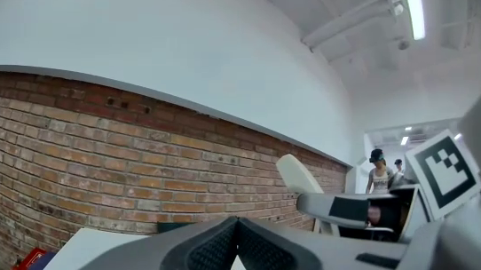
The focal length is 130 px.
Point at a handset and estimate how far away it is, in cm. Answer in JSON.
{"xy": [296, 176], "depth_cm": 16.8}
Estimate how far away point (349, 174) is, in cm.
215.8
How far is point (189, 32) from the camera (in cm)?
59.1
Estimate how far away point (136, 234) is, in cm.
51.3
